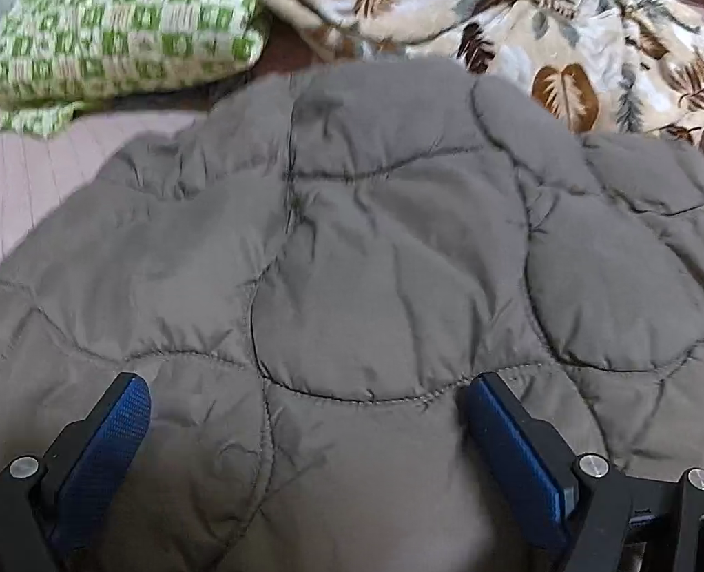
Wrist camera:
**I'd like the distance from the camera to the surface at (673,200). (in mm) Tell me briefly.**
It's about 194 mm away.

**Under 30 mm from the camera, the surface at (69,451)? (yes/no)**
No.

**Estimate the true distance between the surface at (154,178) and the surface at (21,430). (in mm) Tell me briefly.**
Looks like 145 mm.

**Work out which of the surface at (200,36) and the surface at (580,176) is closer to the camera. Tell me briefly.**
The surface at (580,176) is the nearer one.

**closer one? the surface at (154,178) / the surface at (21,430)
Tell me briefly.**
The surface at (21,430) is closest.

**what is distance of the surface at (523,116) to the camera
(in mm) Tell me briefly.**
The camera is 189 mm from the surface at (523,116).

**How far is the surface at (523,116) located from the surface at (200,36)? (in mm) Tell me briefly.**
429 mm or so.

